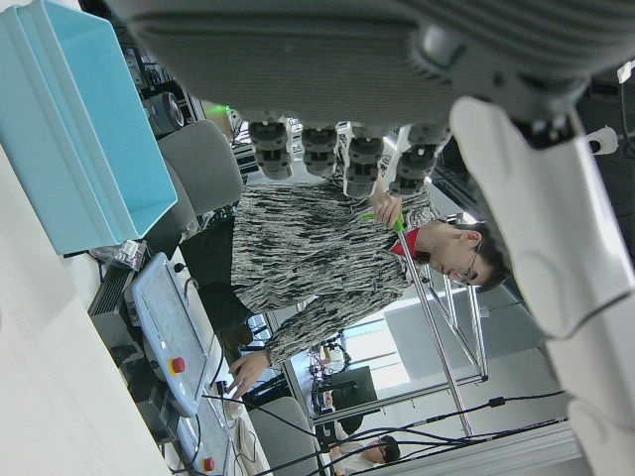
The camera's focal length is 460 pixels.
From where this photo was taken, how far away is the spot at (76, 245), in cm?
64.2 centimetres
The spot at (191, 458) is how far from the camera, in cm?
101.1 centimetres
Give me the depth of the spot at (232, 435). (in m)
1.368 metres
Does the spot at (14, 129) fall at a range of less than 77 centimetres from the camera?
yes
